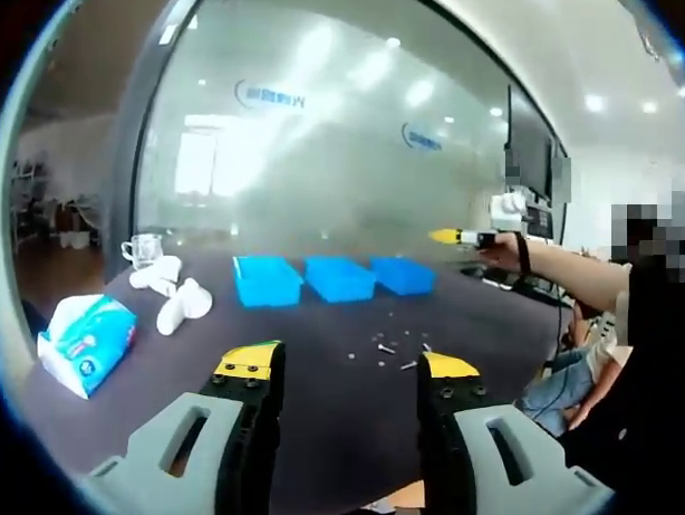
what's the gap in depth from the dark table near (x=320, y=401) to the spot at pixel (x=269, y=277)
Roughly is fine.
roughly 321 mm
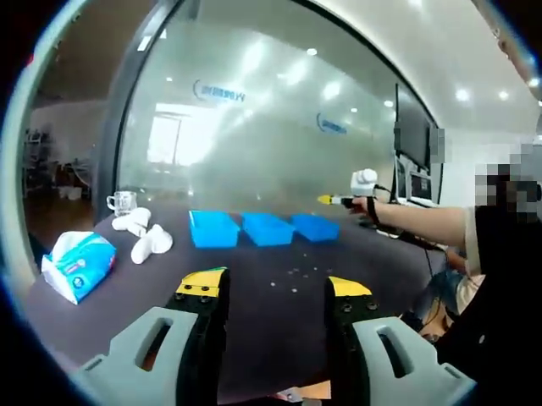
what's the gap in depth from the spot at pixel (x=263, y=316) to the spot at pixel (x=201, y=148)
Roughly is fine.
roughly 466 mm
